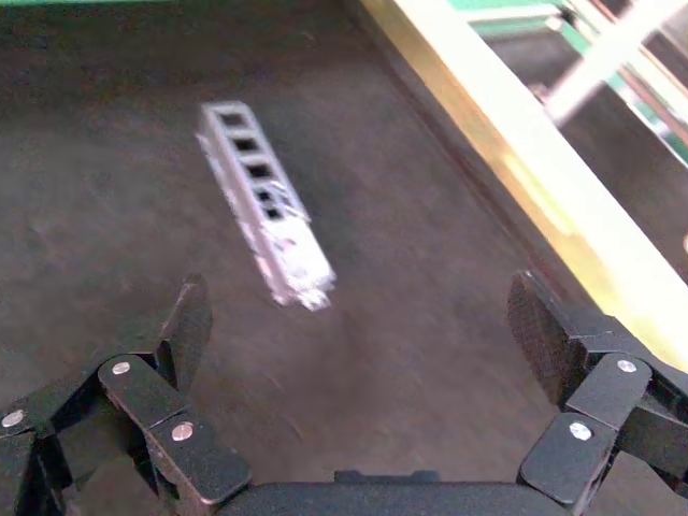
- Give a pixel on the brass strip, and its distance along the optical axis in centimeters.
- (509,149), 43 cm
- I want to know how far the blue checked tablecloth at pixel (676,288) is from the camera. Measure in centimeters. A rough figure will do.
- I can't find the blue checked tablecloth in this picture.
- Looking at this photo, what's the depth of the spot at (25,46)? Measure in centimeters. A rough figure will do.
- 28 cm
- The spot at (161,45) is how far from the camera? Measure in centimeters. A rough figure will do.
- 32 cm
